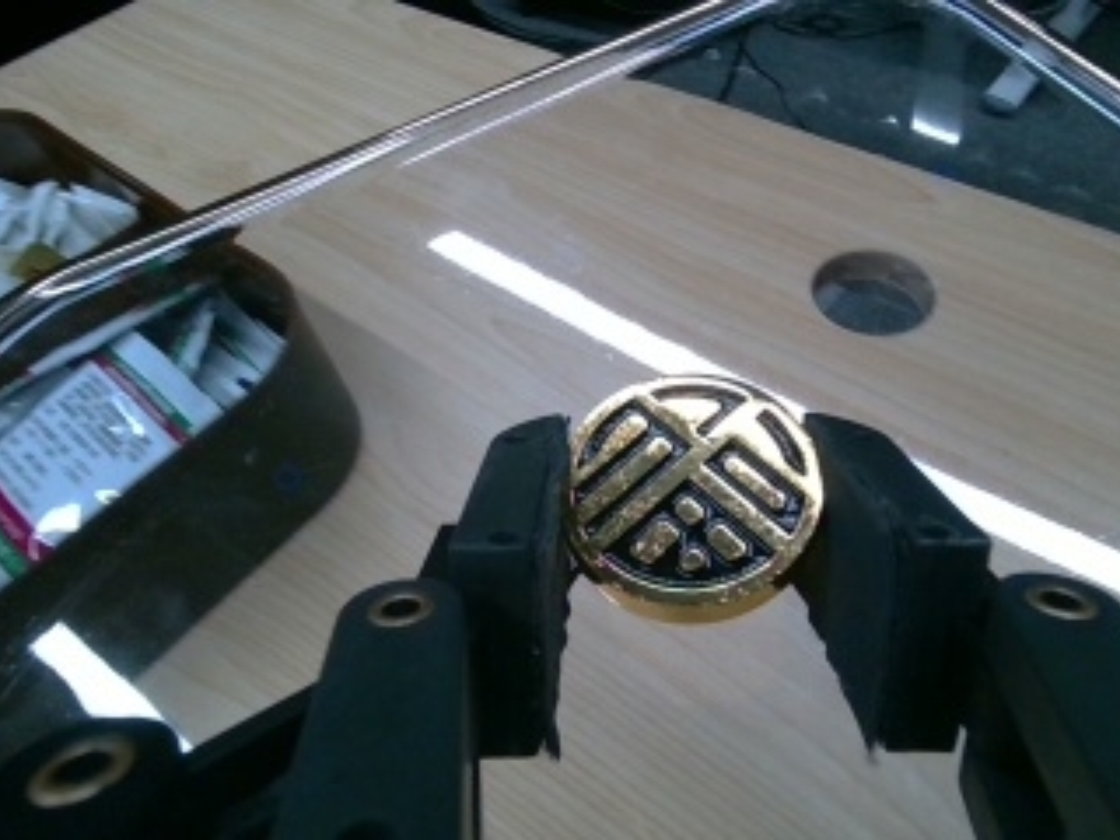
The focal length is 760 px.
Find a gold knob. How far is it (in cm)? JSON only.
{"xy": [694, 470], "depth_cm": 9.5}
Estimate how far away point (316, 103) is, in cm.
42.9
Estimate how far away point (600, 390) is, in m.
0.293
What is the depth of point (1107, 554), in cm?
24.1
